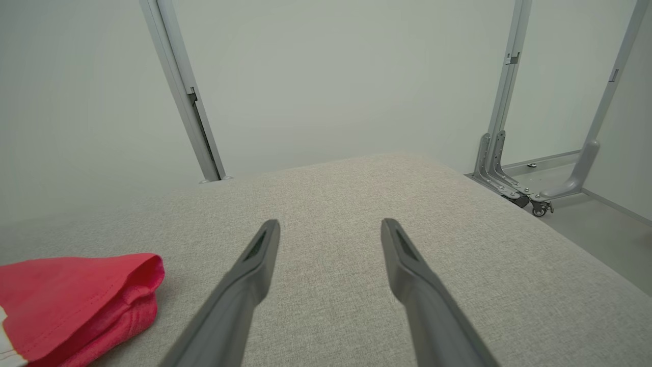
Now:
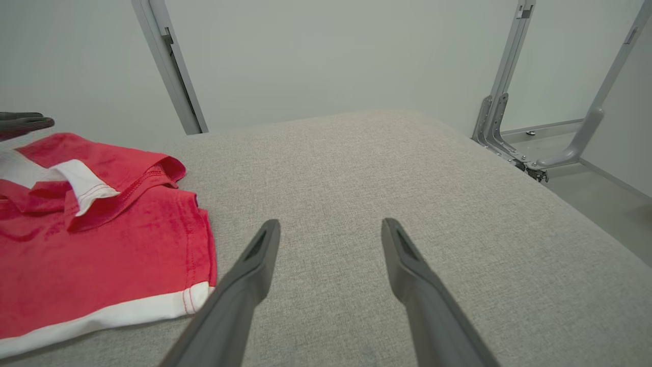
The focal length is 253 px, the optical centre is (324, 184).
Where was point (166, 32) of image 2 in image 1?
[191, 91]
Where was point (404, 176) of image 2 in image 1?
[410, 216]
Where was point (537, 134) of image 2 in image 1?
[538, 166]
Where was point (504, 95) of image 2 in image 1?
[501, 132]
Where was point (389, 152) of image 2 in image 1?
[394, 194]
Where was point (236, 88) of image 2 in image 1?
[250, 136]
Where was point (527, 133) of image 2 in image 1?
[529, 166]
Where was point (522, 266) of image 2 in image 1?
[523, 300]
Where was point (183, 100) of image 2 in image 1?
[201, 148]
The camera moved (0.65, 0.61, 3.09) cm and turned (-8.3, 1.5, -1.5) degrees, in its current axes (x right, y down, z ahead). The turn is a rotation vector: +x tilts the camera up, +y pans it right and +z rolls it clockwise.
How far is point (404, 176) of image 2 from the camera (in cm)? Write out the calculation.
Match in image 1: (410, 216)
Lens distortion: small
With the camera's turn undone = (410, 216) rotated by (8.3, -1.5, 1.5) degrees = (402, 181)
Disparity in y = 181 − 176 = 5 px, too small to triangulate
Depth ≈ 27.9 cm
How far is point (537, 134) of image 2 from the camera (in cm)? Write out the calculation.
Match in image 1: (538, 166)
Lens distortion: small
With the camera's turn undone = (538, 166) rotated by (8.3, -1.5, 1.5) degrees = (532, 135)
Disparity in x = 532 − 537 = -5 px, too small to triangulate
Depth ≈ 111.7 cm
